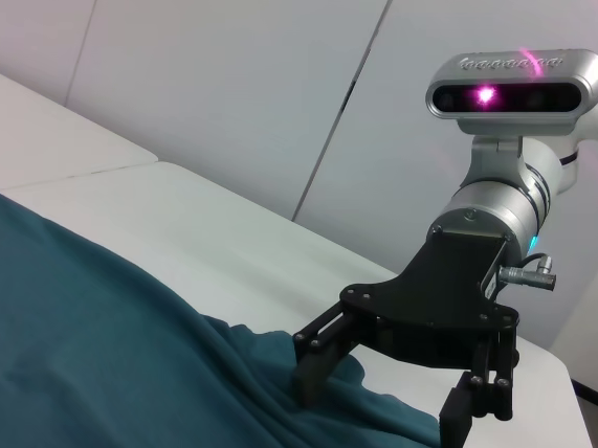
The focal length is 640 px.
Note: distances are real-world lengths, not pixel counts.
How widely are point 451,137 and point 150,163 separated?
1.245 ft

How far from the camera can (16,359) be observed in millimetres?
364

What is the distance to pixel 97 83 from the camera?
88.3 centimetres

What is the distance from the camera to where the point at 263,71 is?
0.821 meters

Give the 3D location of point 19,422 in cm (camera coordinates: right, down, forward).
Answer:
(-14.2, 10.1, 32.3)

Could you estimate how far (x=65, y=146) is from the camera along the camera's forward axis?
0.746 m

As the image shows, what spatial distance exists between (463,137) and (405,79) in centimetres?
9.9

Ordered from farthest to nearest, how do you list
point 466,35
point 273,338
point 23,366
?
1. point 466,35
2. point 273,338
3. point 23,366

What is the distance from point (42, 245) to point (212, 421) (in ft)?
0.672

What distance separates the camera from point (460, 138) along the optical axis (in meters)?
0.780

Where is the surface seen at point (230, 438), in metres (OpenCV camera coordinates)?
(-0.040, 0.127, 0.376)

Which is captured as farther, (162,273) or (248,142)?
(248,142)

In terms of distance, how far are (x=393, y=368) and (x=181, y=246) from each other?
0.757ft

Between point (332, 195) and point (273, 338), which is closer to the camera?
point (273, 338)

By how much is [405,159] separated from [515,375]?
0.288 metres

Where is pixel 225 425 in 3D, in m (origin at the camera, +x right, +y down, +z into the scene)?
(-0.044, 0.122, 0.383)

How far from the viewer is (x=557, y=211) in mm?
772

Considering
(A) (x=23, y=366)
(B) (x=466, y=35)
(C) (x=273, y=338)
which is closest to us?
(A) (x=23, y=366)

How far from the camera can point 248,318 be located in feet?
1.764

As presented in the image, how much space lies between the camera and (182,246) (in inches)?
24.42

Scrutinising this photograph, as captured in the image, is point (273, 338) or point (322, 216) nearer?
point (273, 338)

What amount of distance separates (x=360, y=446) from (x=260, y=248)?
33.3 centimetres

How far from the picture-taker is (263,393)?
1.347 feet
